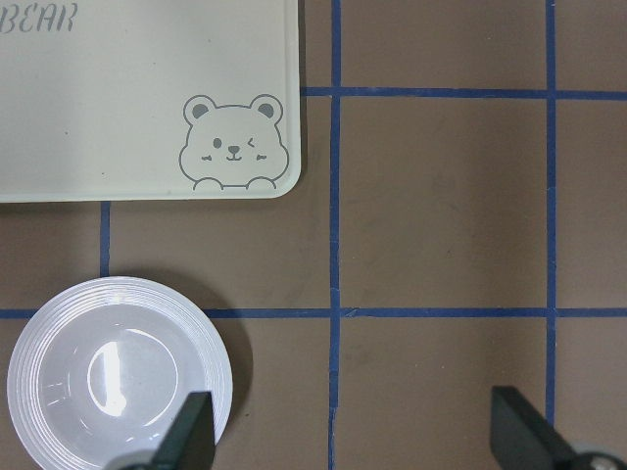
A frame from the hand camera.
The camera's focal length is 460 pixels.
Query: Checking: how far is the point at (518, 185) from my camera right now?
[A] 33.9 centimeters
[B] 50.0 centimeters
Result: [B] 50.0 centimeters
Query: From the camera's point of view, is the point at (459, 305) more than 100 centimeters away?
[A] No
[B] Yes
Result: [A] No
Query: Camera distance of the point at (94, 243)?
[A] 48.7 centimeters
[B] 97.1 centimeters
[C] 193.7 centimeters
[D] 386.3 centimeters
Result: [A] 48.7 centimeters
